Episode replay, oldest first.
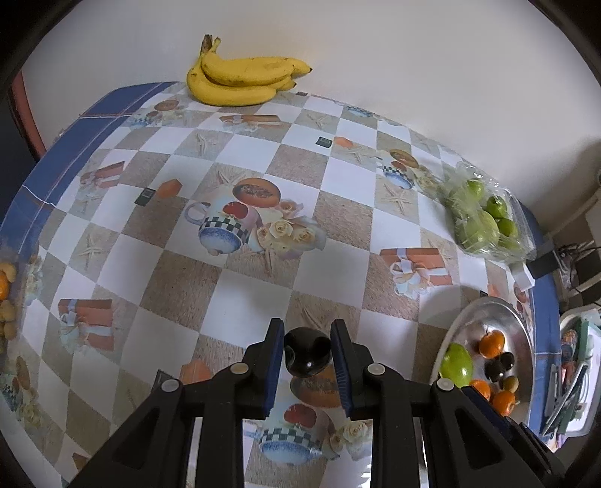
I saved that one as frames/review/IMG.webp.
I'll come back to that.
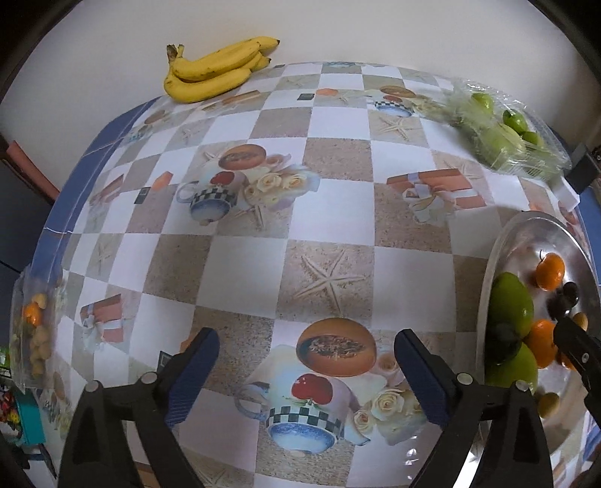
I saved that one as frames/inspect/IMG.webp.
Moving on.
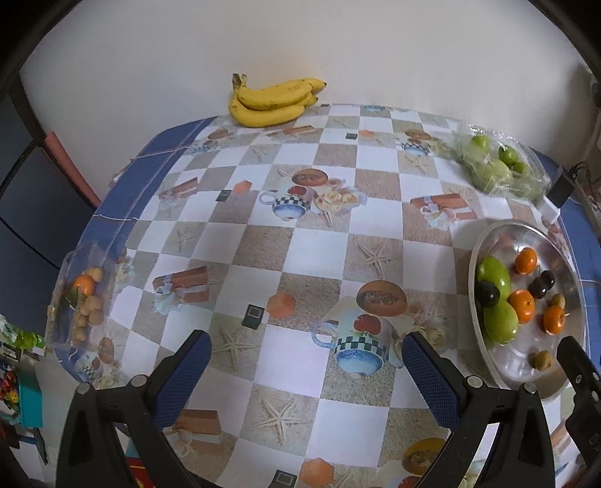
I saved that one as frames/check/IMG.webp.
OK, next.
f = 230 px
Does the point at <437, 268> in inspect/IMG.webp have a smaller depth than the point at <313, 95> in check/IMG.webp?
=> yes
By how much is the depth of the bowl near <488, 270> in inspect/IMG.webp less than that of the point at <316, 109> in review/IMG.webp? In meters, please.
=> 0.213
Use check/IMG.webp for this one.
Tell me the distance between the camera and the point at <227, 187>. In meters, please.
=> 0.338
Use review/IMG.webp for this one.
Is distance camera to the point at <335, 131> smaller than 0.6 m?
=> yes
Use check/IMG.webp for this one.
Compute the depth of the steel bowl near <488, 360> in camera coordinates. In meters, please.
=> 0.145
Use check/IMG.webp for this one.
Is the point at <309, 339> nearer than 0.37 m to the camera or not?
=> yes
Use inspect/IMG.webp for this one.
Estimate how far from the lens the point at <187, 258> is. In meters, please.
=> 0.181
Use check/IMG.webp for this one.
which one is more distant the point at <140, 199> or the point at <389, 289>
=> point at <140, 199>
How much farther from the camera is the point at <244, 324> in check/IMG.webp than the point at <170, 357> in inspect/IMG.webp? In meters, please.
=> 0.080
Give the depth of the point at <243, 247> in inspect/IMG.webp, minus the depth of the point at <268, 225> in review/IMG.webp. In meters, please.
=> -0.044
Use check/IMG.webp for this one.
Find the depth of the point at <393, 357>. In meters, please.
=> 0.194
